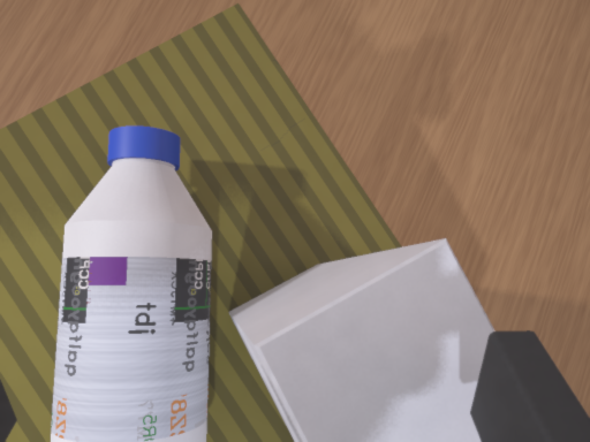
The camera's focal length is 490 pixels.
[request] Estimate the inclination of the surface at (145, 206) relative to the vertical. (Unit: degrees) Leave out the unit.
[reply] 56
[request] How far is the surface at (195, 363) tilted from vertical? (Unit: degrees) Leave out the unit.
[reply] 33
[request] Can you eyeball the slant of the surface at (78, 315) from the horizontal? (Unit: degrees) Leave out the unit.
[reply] 36
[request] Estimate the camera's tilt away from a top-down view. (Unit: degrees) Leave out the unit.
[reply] 12
